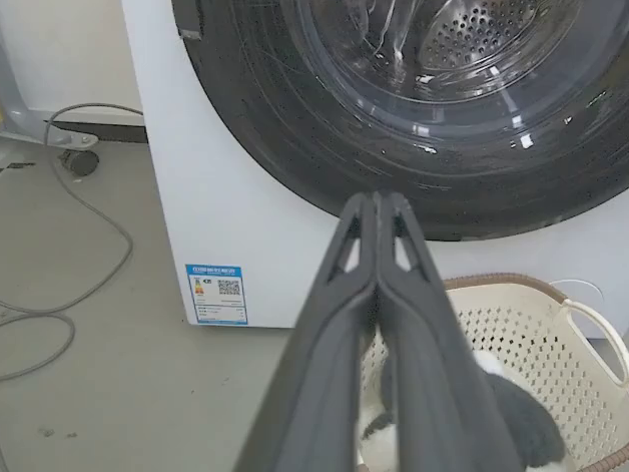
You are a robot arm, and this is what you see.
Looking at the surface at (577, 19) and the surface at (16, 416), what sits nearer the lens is the surface at (577, 19).
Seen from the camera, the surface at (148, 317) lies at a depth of 78.8 centimetres.
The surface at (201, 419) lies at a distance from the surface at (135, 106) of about 75.0 centimetres.
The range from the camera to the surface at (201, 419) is 65.6 centimetres.
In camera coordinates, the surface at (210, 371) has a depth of 70.9 centimetres.
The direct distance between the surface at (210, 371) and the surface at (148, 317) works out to 14.7 centimetres.
